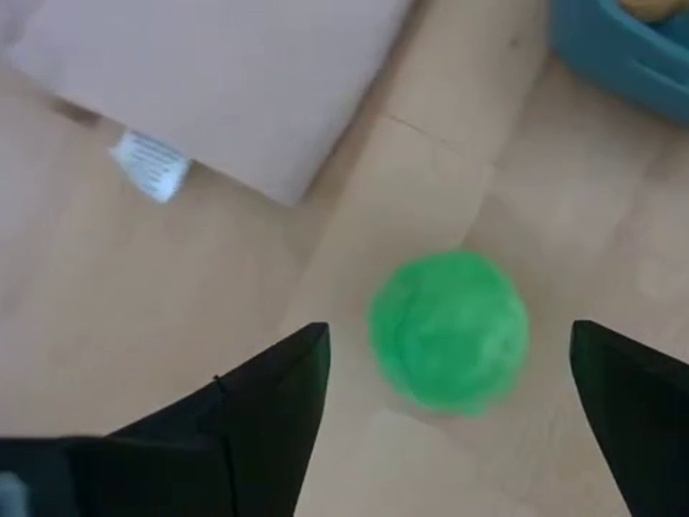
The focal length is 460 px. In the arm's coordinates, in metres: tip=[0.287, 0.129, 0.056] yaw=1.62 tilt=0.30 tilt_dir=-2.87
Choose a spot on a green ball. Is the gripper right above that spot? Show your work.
Green ball: pixel (448, 333)
Going straight down, the gripper lands at: (447, 329)
Gap right in the picture ~ 0.000 m
Gap up in the picture ~ -0.002 m
Picture right, in the arm's axes = (cos(yaw), sin(yaw)) = (cos(1.62), sin(1.62)) = (-0.049, 0.999)
Picture up, in the arm's axes = (-sin(yaw), cos(yaw)) = (-0.999, -0.049)
Move = gap right * picture right + gap up * picture up = 0.000 * (-0.049, 0.999) + (-0.002) * (-0.999, -0.049) = (0.002, 0.000) m
Goal = tip + move = (0.287, 0.129) + (0.002, 0.000) = (0.289, 0.129) m
Length of the move = sqrt(0.002**2 + 0.000**2) = 0.002 m
Lined up (within 0.02 m)? 0.002 < 0.02, so yes
